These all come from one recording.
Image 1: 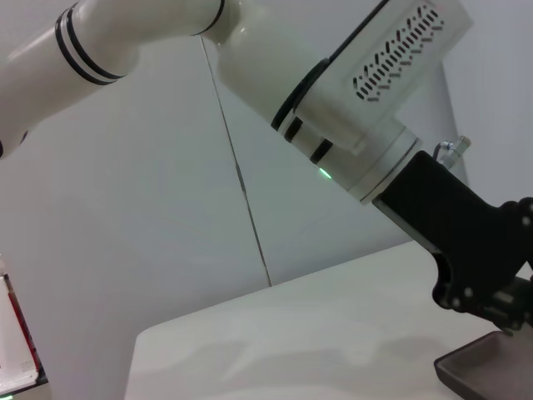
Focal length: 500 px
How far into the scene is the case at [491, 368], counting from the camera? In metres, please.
0.417 metres
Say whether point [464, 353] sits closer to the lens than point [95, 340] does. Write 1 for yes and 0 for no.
1
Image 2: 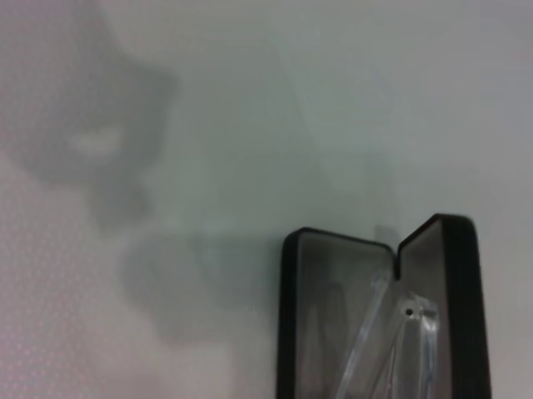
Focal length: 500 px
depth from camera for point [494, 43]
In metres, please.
0.387 metres
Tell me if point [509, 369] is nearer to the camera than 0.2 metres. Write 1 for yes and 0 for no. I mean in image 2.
0
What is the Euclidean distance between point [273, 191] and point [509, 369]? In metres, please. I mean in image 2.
0.173 metres
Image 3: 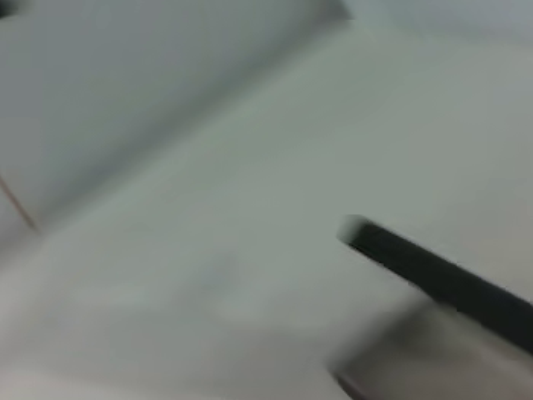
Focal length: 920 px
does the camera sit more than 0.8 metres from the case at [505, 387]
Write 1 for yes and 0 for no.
0
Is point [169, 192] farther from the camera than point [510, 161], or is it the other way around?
point [169, 192]
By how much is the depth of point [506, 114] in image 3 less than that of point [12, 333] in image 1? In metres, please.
1.278 metres
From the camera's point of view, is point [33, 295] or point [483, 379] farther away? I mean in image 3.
point [33, 295]
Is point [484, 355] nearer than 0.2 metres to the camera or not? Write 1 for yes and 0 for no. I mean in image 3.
0
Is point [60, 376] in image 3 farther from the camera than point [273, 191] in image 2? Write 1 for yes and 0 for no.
1
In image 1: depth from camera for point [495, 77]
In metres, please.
0.676 metres
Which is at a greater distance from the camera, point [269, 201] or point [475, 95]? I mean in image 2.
point [475, 95]
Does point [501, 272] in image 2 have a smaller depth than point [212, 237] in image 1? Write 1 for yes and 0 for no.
1
